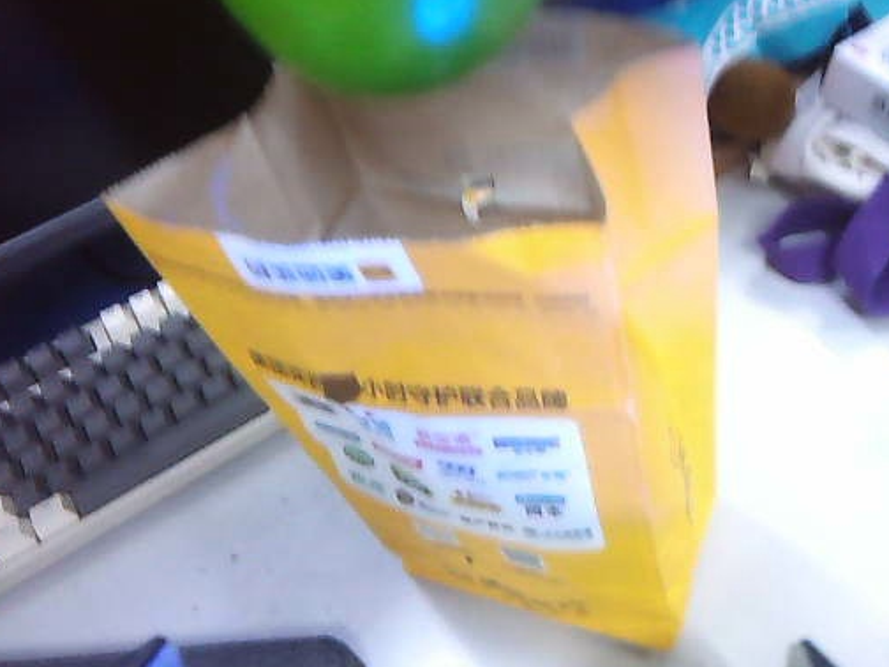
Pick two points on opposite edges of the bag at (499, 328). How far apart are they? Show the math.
True size ≈ 18.1 cm
Opposite edges: (201, 324), (713, 332)
Apparent size = √((713 − 201)² + (332 − 324)²) = 512 px
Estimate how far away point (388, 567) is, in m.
0.444
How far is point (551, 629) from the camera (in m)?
0.411
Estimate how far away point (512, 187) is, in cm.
29.3
